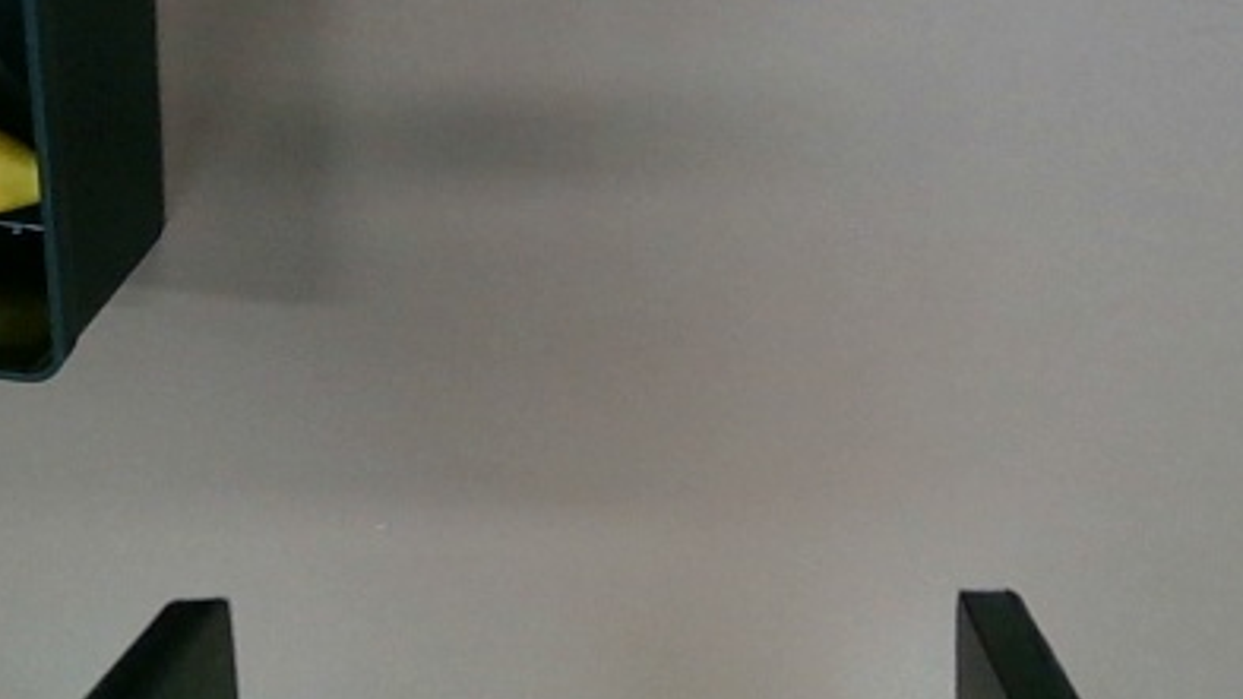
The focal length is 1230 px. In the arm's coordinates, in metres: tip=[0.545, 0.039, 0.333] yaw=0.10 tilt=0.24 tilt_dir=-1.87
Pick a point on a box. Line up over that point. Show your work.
Box: pixel (86, 14)
Spot straight below the gripper: (723, 37)
Gap right in the picture ≈ -0.221 m
Gap up in the picture ≈ 0.022 m
Picture right, in the arm's axes = (cos(yaw), sin(yaw)) = (cos(0.10), sin(0.10)) = (0.995, 0.100)
Picture up, in the arm's axes = (-sin(yaw), cos(yaw)) = (-0.100, 0.995)
Move = gap right * picture right + gap up * picture up = -0.221 * (0.995, 0.100) + 0.022 * (-0.100, 0.995) = (-0.222, 0.000) m
Goal = tip + move = (0.545, 0.039) + (-0.222, 0.000) = (0.323, 0.039) m
Length of the move = sqrt((-0.222)^2 + 0.000^2) = 0.222 m
Lined up before moving (within 0.02 m)? 0.222 >= 0.02, so no
